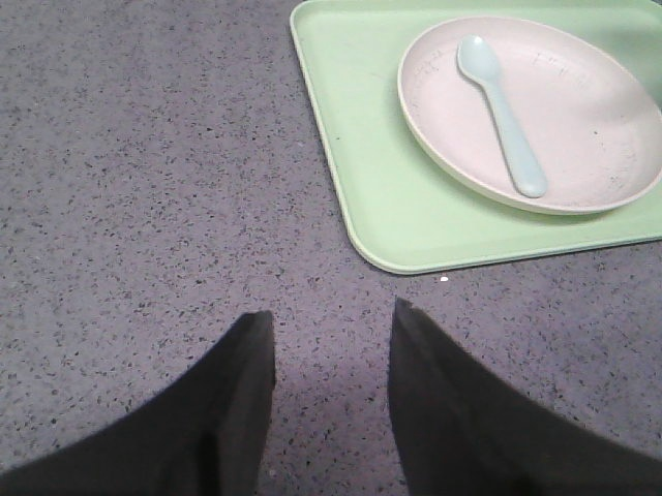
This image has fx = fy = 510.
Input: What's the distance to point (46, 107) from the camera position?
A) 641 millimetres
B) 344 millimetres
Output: B) 344 millimetres
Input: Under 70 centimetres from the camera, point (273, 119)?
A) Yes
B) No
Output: A) Yes
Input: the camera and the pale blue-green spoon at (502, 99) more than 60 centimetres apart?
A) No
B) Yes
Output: A) No
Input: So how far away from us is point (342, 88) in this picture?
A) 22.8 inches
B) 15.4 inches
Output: B) 15.4 inches
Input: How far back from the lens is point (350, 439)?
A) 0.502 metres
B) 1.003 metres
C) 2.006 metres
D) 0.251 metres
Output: D) 0.251 metres
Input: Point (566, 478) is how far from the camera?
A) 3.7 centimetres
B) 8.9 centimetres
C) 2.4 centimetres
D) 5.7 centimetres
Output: D) 5.7 centimetres
